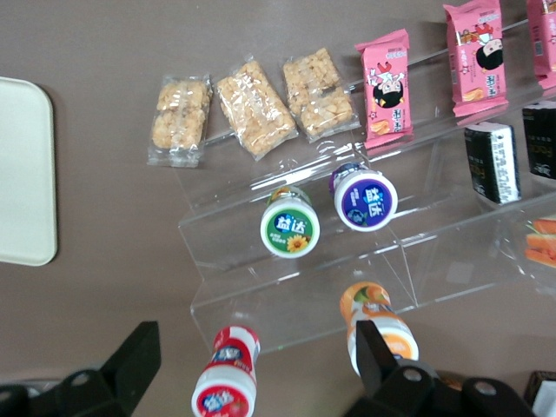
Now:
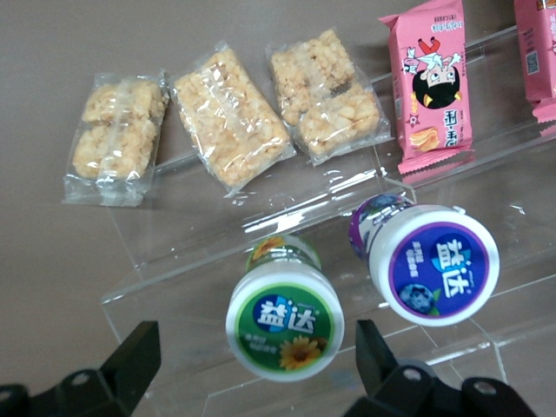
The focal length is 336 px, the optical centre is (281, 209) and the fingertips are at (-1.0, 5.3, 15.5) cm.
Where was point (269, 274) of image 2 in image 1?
[282, 204]
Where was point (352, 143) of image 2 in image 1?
[334, 129]
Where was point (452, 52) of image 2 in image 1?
[398, 72]
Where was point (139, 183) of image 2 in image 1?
[196, 152]
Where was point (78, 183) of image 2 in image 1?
[155, 151]
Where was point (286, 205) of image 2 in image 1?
[291, 167]
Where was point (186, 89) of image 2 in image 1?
[225, 88]
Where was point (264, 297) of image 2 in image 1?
[279, 214]
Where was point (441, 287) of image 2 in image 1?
[368, 211]
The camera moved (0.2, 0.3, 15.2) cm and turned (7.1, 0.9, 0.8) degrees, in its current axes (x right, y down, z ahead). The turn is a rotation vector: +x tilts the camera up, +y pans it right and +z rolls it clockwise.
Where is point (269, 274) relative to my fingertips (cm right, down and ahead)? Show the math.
In image 1: (282, 204)
Lens distortion: small, but the parallax is too slight for a reliable depth
Depth by eye ~ 15.2 cm
Right of the camera = (x - centre x) * depth / focal length = (269 - 281) * 15.2 / 336 = -0.5 cm
Down from the camera = (y - centre y) * depth / focal length = (274 - 209) * 15.2 / 336 = 2.9 cm
Offset = (right, down, depth) - fingertips = (-0.5, 2.9, 15.2) - (-1.0, 5.3, 15.5) = (0.5, -2.4, -0.3) cm
Is that point where the fingertips would close? no
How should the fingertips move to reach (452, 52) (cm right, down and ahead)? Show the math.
In image 1: (398, 72)
Lens distortion: small
With the camera's turn undone = (398, 72) rotated by (-7.1, -0.9, -0.8) degrees = (386, 118)
Shift in x = 386 - 452 = -66 px
Pixels from centre = 386 - 281 = 105 px
Depth = (focal length * move right - pixels from centre * move ahead) / shift = (336 * 0.2 - 105 * 15.2) / (-66) = (67.2 - 1596) / (-66) = -1528.8 / (-66) = 23.2 cm
Right of the camera ~ 11.9 cm
Down from the camera ~ -11.0 cm
Offset = (right, down, depth) - fingertips = (11.9, -11.0, 23.2) - (-1.0, 5.3, 15.5) = (12.9, -16.3, 7.7) cm
Is that point where the fingertips would close? no
